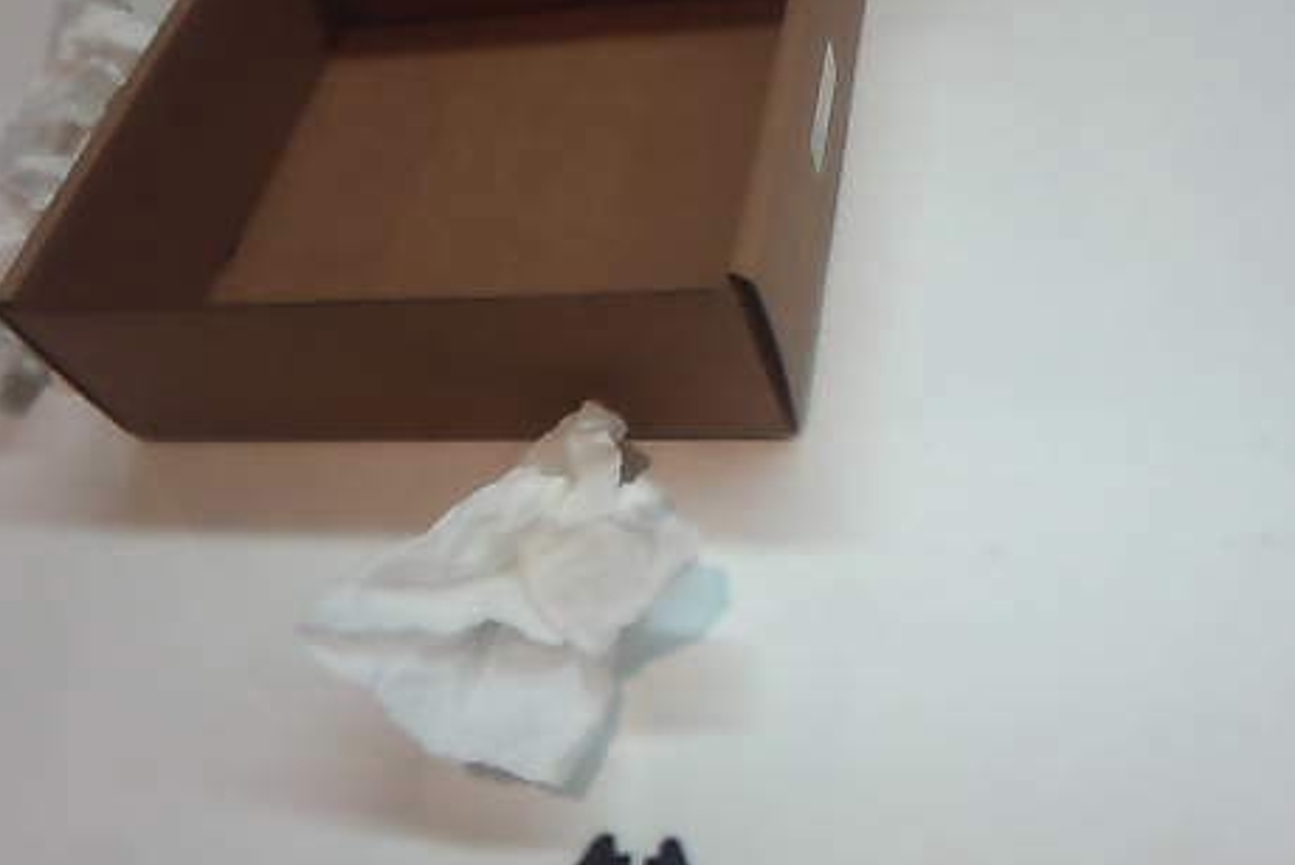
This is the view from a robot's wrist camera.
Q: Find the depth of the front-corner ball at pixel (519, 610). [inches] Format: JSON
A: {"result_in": 11}
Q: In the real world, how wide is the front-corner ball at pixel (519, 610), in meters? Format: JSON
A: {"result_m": 0.07}
